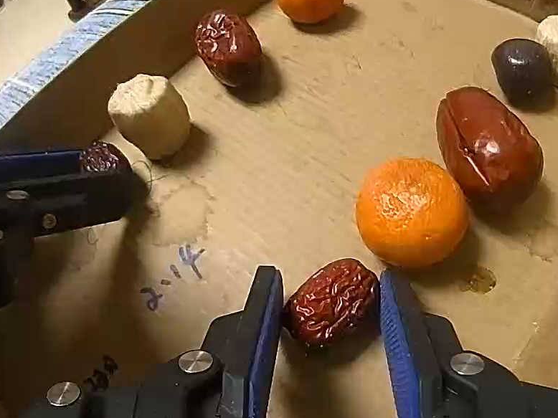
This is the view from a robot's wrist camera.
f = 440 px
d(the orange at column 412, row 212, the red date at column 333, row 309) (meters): 0.033
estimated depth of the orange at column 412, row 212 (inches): 4.5
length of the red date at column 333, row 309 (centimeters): 2.7
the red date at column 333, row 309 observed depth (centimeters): 11.2
